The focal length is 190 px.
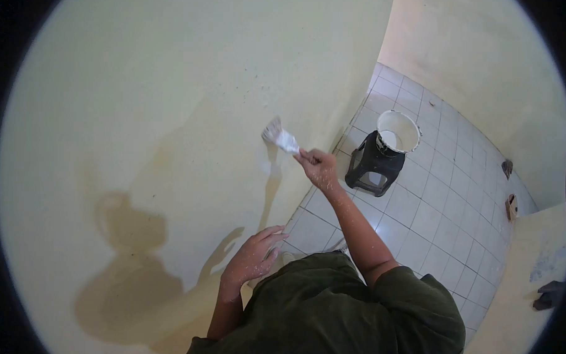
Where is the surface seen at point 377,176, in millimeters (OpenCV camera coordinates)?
(808, -6, 1510)

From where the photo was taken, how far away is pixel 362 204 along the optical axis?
1.451 meters

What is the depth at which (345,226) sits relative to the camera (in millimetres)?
431

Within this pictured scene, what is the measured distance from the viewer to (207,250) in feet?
1.507

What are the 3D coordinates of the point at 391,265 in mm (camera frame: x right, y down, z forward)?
(255, 206, 362)

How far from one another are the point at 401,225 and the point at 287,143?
4.544 feet

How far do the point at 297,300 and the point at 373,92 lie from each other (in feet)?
6.696

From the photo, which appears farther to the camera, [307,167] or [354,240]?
[307,167]

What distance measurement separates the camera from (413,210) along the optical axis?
53.29 inches

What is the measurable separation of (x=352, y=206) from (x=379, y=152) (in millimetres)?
833

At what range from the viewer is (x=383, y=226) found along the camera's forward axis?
1.344 meters

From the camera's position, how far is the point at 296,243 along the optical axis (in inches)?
55.91

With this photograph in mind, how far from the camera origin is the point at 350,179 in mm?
1482

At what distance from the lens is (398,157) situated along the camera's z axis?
1082 mm

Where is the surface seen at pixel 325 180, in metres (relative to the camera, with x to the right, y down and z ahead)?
(0.102, 0.009, 0.457)

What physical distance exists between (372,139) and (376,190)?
1.449 ft

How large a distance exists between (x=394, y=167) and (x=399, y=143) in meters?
0.164

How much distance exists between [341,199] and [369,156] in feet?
2.787

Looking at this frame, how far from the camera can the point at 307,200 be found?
1.537 metres
